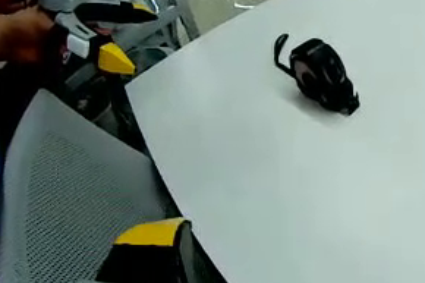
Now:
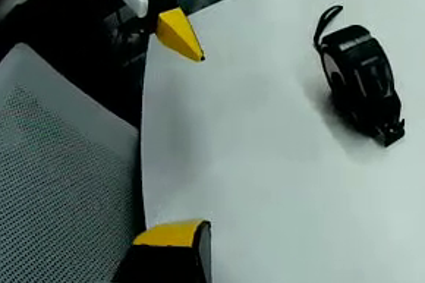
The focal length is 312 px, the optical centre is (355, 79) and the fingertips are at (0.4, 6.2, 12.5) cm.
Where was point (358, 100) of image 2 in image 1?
[325, 87]
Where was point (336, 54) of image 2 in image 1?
[305, 59]
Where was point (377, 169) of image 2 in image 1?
[347, 133]
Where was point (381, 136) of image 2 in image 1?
[345, 109]
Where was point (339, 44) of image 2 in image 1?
[306, 51]
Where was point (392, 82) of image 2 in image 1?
[344, 72]
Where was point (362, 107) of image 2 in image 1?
[329, 92]
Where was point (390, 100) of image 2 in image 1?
[345, 83]
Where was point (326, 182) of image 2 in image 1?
[311, 153]
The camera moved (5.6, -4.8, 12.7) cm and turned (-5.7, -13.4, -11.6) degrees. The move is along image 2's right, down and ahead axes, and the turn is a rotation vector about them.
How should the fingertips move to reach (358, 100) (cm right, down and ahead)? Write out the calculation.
Same point in image 1: (325, 87)
Lens distortion: small
Without the rotation = (325, 87) rotated by (5.7, 13.4, 11.6) degrees = (400, 57)
Disparity in y = 57 - 100 = -43 px
Pixels from centre = 57 - 79 = -22 px
Depth = (focal length · move down - pixels from centre · move ahead) / disparity = (312 · (-4.8) - (-22) · 12.7) / (-43) = (-1497.6 - (-279.4)) / (-43) = -1218.2 / (-43) = 28.3 cm
Right of the camera = (x - centre x) · depth / focal length = (358 - 355) · 28.3 / 312 = 0.3 cm
Down from the camera = (y - centre y) · depth / focal length = (100 - 79) · 28.3 / 312 = 1.9 cm
From the fingertips = (right, down, depth) - fingertips = (0.3, 1.9, 28.3) - (0.4, 6.2, 12.5) = (-0.1, -4.3, 15.8) cm
If I closed now, would that point be between the fingertips? no
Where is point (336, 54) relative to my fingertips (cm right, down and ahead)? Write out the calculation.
Same point in image 1: (305, 59)
Lens distortion: small
Without the rotation = (305, 59) rotated by (5.7, 13.4, 11.6) degrees = (386, 26)
Disparity in x = 386 - 336 = 50 px
Pixels from centre = 386 - 355 = 31 px
Depth = (focal length · move right - pixels from centre · move ahead) / disparity = (312 · 5.6 - 31 · 12.7) / 50 = (1747.2 - 393.7) / 50 = 1353.5 / 50 = 27.1 cm
Right of the camera = (x - centre x) · depth / focal length = (336 - 355) · 27.1 / 312 = -1.7 cm
Down from the camera = (y - centre y) · depth / focal length = (54 - 79) · 27.1 / 312 = -2.2 cm
From the fingertips = (right, down, depth) - fingertips = (-1.7, -2.2, 27.1) - (0.4, 6.2, 12.5) = (-2.1, -8.4, 14.6) cm
If I closed now, would that point be between the fingertips? no
